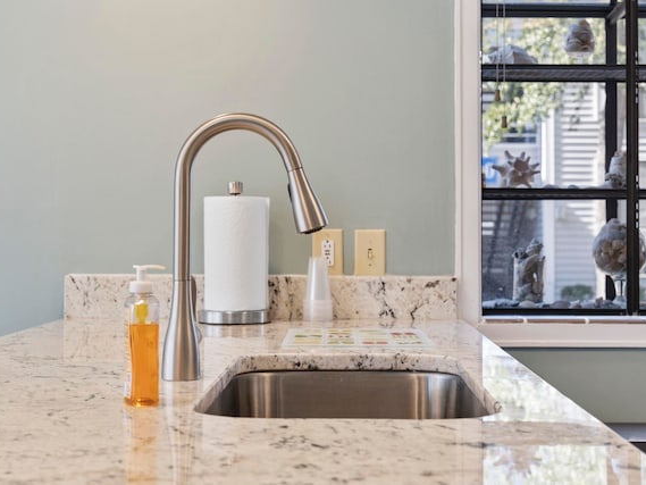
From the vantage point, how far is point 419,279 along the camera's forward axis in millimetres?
1665

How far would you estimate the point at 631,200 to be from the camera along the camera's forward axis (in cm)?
179

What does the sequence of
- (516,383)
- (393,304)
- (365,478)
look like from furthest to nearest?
(393,304)
(516,383)
(365,478)

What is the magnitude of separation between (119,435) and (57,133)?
1249 millimetres

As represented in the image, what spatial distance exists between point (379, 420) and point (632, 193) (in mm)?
1348

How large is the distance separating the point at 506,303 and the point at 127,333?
127 cm

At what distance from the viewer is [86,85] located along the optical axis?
5.68ft

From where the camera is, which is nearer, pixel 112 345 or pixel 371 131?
pixel 112 345

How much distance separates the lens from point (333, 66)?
1708mm

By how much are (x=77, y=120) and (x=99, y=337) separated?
0.65 metres

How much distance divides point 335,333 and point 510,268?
0.70 metres

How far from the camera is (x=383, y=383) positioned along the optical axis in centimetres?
121

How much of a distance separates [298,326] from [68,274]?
639 mm

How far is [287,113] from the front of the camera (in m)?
1.71

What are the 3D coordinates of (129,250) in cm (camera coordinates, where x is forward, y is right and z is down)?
(172, -50, 2)

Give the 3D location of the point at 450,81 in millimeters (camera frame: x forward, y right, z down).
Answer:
(1706, 330, -419)

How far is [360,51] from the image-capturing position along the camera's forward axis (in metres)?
1.71

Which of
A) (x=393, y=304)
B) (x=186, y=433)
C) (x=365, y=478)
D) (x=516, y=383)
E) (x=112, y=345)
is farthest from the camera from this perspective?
(x=393, y=304)

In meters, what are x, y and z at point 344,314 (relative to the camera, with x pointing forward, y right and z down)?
(1.66, 0.05, 0.18)

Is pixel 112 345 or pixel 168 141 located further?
pixel 168 141

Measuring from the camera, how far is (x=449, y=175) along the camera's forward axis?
1700 mm

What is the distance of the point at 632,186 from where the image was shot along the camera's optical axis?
1788 millimetres

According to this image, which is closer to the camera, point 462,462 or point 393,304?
point 462,462
